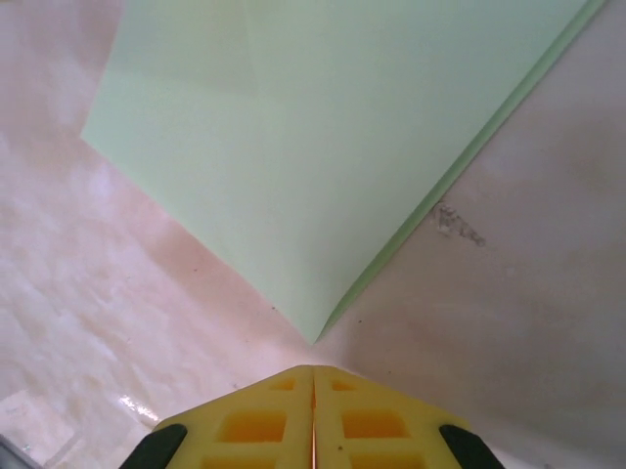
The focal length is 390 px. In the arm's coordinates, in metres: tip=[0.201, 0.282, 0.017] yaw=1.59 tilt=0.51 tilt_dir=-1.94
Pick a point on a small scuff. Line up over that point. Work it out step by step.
Small scuff: pixel (455, 223)
Where the gripper would land: (331, 364)
Gap right in the picture: about 0.028 m
Gap up in the picture: about 0.041 m
Picture right, in the arm's axes = (cos(yaw), sin(yaw)) = (cos(1.59), sin(1.59)) = (-0.019, 1.000)
Picture up, in the arm's axes = (-sin(yaw), cos(yaw)) = (-1.000, -0.019)
Move = gap right * picture right + gap up * picture up = 0.028 * (-0.019, 1.000) + 0.041 * (-1.000, -0.019) = (-0.042, 0.027) m
Target = tip + move = (0.201, 0.282) + (-0.042, 0.027) = (0.159, 0.309) m
Distance to move = sqrt((-0.042)^2 + 0.027^2) = 0.050 m
Lined up already (within 0.02 m)? 0.050 >= 0.02, so no
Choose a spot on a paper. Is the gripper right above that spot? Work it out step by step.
Paper: pixel (313, 128)
Where the gripper would land: (331, 364)
Gap right in the picture: about -0.004 m
Gap up in the picture: about 0.060 m
Picture right, in the arm's axes = (cos(yaw), sin(yaw)) = (cos(1.59), sin(1.59)) = (-0.019, 1.000)
Picture up, in the arm's axes = (-sin(yaw), cos(yaw)) = (-1.000, -0.019)
Move = gap right * picture right + gap up * picture up = -0.004 * (-0.019, 1.000) + 0.060 * (-1.000, -0.019) = (-0.060, -0.005) m
Target = tip + move = (0.201, 0.282) + (-0.060, -0.005) = (0.141, 0.277) m
Distance to move = sqrt((-0.060)^2 + (-0.005)^2) = 0.060 m
Lined up (within 0.02 m)? 0.060 >= 0.02, so no
